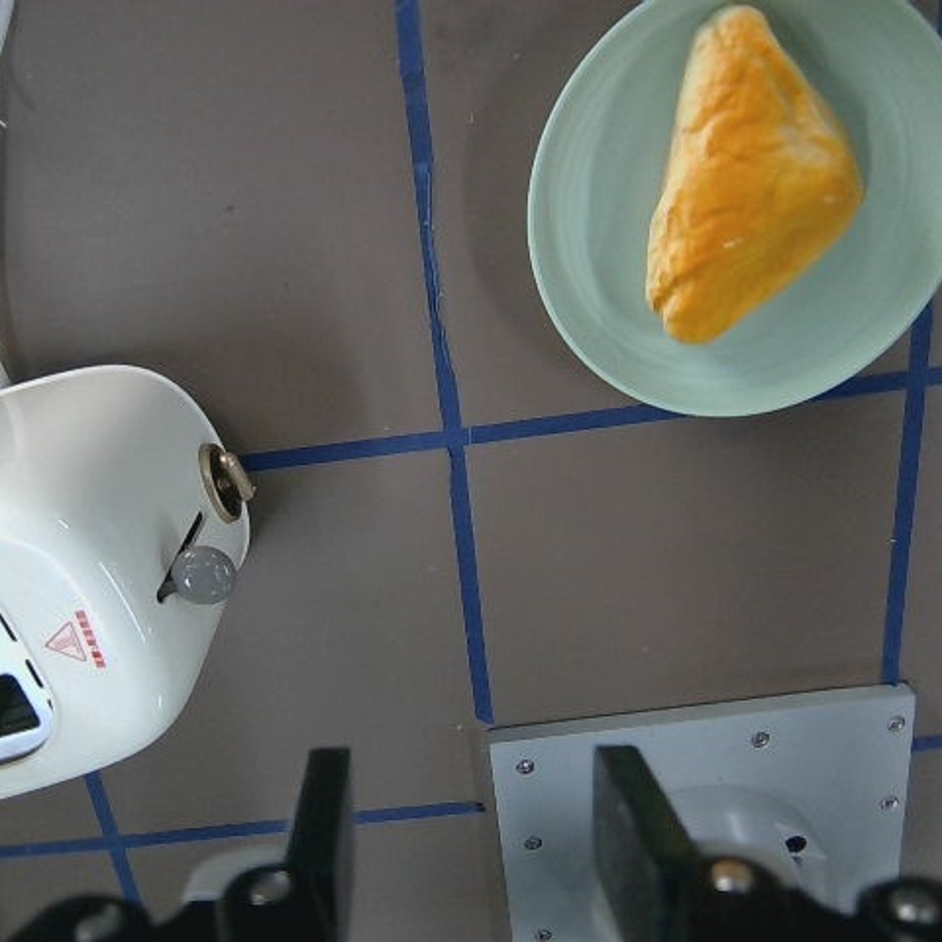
For my lab report, what is the width of the triangular pastry seen at 764,185, in mm?

81 mm

